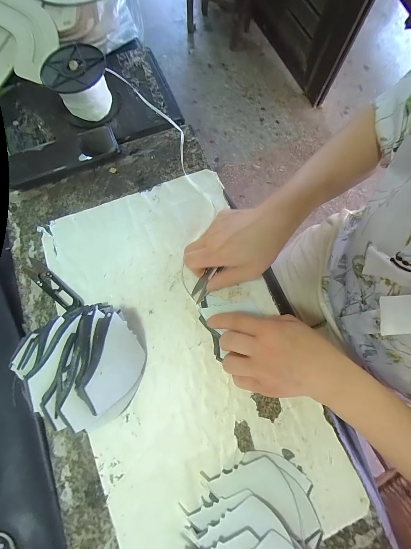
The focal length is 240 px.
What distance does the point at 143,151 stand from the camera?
0.370m

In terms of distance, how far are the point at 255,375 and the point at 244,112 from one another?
5.303 ft

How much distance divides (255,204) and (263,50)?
4.490ft

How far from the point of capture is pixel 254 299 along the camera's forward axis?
0.308 m

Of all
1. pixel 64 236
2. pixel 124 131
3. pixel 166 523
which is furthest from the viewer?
pixel 124 131

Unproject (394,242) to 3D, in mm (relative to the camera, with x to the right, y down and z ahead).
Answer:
(167, -28, 210)

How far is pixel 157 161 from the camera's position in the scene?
367 mm

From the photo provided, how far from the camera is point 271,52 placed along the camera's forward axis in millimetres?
1703

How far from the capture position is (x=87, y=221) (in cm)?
33.6

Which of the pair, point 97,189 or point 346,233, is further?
point 346,233

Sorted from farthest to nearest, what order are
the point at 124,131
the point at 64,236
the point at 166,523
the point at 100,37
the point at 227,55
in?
1. the point at 227,55
2. the point at 100,37
3. the point at 124,131
4. the point at 64,236
5. the point at 166,523

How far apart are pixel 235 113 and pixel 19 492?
1.725 m

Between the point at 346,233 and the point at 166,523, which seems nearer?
the point at 166,523

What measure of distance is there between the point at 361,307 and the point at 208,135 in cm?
136.0

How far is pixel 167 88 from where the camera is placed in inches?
16.54

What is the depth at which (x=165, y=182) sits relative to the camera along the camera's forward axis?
13.97 inches

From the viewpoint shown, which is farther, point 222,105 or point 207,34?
point 207,34

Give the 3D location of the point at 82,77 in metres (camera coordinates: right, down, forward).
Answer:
(-0.176, -0.284, 0.344)

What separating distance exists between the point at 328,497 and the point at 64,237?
438 mm

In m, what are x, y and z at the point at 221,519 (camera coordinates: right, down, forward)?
(0.016, 0.239, 0.234)

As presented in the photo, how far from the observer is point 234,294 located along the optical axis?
30.9 cm

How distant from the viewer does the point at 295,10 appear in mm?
1471

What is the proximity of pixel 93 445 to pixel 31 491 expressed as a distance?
90 mm
